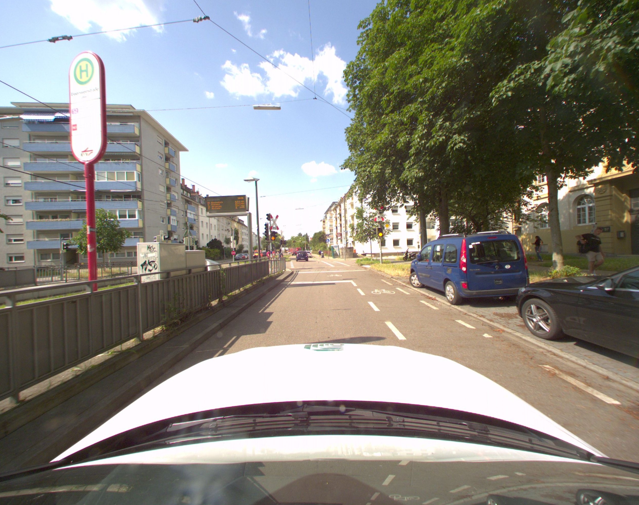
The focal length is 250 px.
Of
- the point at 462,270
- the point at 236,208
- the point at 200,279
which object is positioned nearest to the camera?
the point at 200,279

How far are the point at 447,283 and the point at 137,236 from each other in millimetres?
43750

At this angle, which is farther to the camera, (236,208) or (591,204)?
(591,204)

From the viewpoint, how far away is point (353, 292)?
8.53m

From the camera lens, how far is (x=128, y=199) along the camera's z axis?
3685 centimetres

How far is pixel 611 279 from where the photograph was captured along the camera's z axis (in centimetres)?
305

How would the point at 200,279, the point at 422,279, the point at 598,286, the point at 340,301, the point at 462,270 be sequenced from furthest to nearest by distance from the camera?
the point at 422,279
the point at 340,301
the point at 462,270
the point at 200,279
the point at 598,286

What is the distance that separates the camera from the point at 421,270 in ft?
27.4

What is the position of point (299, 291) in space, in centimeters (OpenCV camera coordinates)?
(-73, 140, 900)

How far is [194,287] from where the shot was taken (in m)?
5.05

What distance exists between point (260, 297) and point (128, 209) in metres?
38.7

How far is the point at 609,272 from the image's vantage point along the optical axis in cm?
310

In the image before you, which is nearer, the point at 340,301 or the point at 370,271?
the point at 340,301

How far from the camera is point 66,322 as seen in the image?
8.50 feet

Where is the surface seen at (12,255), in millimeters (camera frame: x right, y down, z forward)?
(-44030, 480, 35736)

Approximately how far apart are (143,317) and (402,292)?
7245 millimetres

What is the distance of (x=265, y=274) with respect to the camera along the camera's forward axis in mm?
11371

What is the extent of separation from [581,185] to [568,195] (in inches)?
44.7

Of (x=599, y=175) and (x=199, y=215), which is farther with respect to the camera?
(x=199, y=215)

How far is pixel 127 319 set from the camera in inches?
134

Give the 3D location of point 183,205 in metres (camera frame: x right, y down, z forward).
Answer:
(-29.33, -10.08, 53.35)

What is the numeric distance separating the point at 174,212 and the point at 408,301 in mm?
48387

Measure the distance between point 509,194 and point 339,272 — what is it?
12.7m
